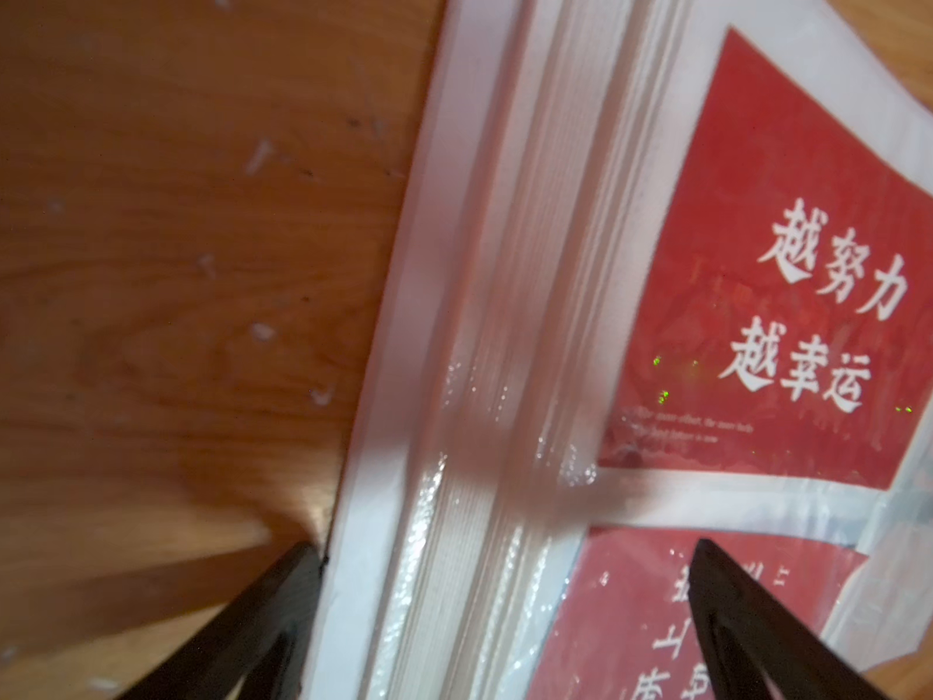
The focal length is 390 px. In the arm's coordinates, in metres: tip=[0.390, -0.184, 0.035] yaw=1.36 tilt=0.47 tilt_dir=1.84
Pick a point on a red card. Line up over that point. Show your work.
Red card: at (819, 273)
Where the gripper would land: (484, 542)
Offset right in the picture ≈ 0.097 m
Offset up in the picture ≈ 0.062 m
Picture right, in the arm's axes = (cos(yaw), sin(yaw)) = (cos(1.36), sin(1.36)) = (0.209, 0.978)
Picture up, in the arm's axes = (-sin(yaw), cos(yaw)) = (-0.978, 0.209)
Move = offset right × picture right + offset up × picture up = 0.097 × (0.209, 0.978) + 0.062 × (-0.978, 0.209) = (-0.040, 0.108) m
Target = tip + move = (0.390, -0.184) + (-0.040, 0.108) = (0.350, -0.076) m
Length of the move = √((-0.040)² + 0.108²) = 0.115 m
Lined up before moving (within 0.02 m)? 0.115 ≥ 0.02, so no
